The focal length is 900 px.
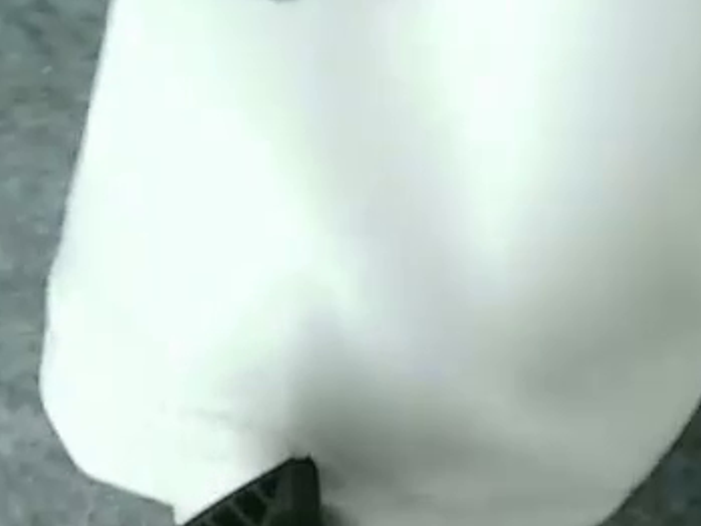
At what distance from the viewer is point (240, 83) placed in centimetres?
10.8

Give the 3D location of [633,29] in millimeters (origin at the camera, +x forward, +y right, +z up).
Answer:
(108, 33, 27)

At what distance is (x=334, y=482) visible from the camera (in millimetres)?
122

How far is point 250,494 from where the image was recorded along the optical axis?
11.9cm

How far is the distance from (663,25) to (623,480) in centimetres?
5.7

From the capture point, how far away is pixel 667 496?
13.2cm

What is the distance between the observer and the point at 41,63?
0.424 ft

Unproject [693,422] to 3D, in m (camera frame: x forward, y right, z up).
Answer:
(0.130, 0.050, -0.023)

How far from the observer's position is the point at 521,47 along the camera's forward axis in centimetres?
11.0

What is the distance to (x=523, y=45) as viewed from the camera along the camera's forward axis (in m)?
0.110

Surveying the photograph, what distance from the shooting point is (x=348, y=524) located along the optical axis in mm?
123

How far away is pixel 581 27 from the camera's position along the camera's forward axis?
0.109 m

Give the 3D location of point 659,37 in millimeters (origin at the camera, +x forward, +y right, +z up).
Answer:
(108, 36, 26)
